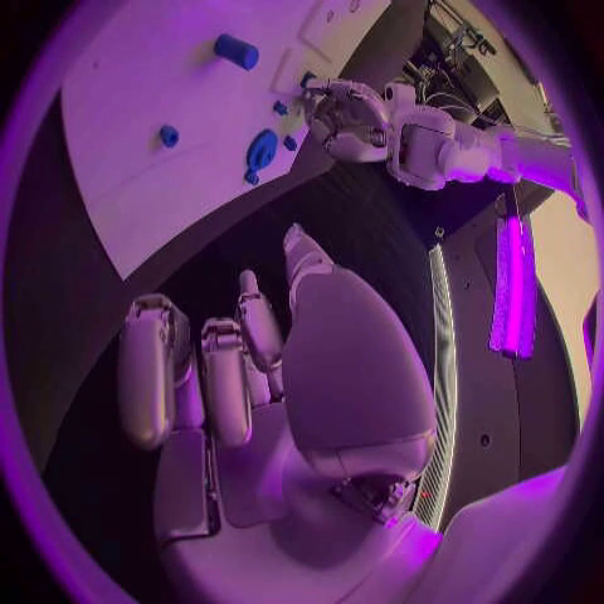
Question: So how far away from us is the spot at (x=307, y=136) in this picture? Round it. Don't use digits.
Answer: thirty-two centimetres

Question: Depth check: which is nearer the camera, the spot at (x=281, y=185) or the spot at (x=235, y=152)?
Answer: the spot at (x=235, y=152)

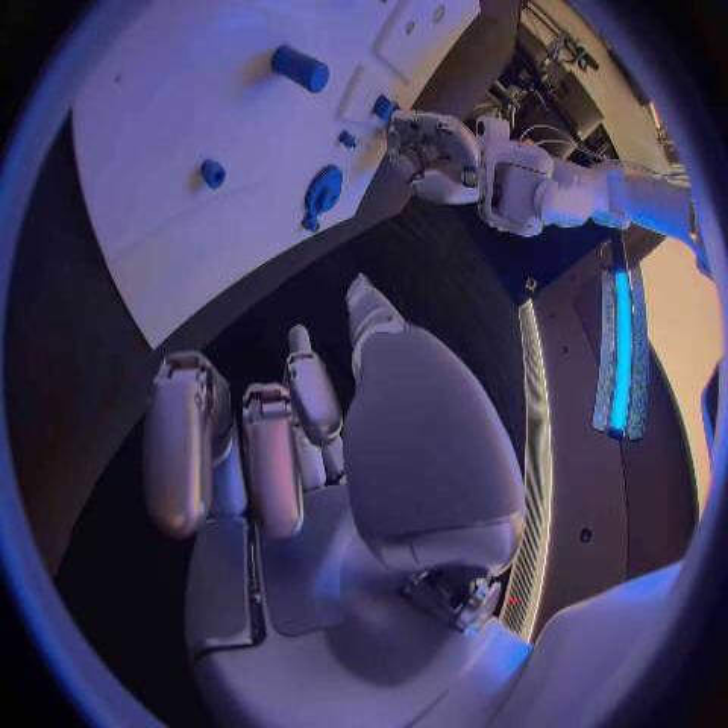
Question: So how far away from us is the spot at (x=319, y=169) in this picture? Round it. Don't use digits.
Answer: twenty centimetres

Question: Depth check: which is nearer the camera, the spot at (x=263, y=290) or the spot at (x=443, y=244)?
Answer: the spot at (x=263, y=290)

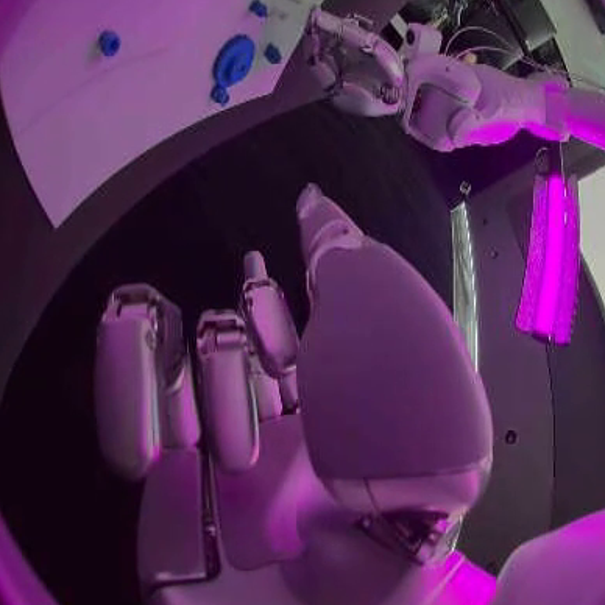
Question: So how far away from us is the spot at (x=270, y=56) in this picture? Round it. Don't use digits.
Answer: twenty-two centimetres

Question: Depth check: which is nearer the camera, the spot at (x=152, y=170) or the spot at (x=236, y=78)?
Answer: the spot at (x=236, y=78)

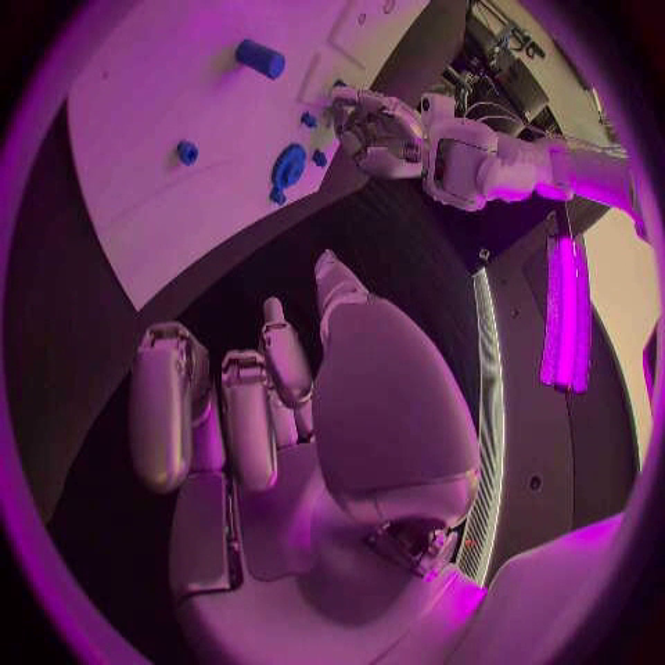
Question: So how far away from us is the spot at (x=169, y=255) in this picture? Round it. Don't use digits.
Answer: sixteen centimetres

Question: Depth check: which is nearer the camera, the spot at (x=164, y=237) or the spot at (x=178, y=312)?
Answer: the spot at (x=164, y=237)

